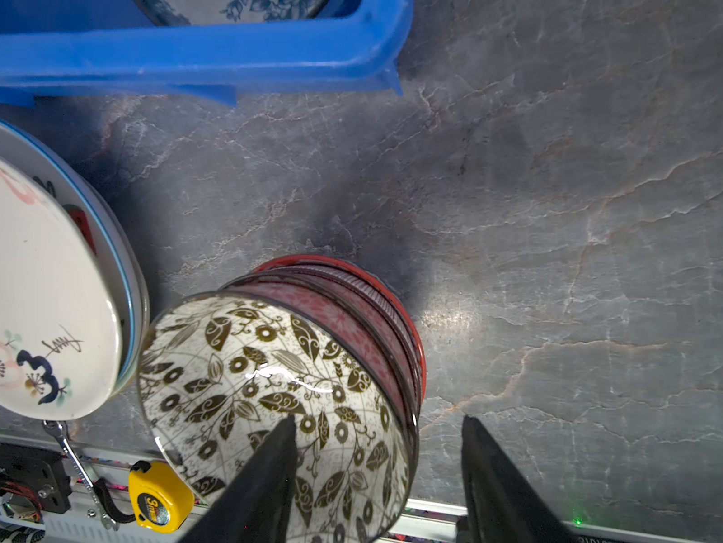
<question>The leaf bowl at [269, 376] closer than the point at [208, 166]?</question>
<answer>yes</answer>
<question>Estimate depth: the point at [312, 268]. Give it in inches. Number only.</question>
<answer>5.6</answer>
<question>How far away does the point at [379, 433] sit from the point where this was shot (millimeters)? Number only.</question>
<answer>147</answer>
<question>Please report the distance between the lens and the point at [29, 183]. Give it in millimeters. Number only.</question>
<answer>188</answer>
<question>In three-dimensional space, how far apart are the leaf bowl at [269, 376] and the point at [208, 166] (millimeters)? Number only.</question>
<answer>138</answer>
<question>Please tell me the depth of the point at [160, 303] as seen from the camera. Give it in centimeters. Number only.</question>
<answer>25.5</answer>
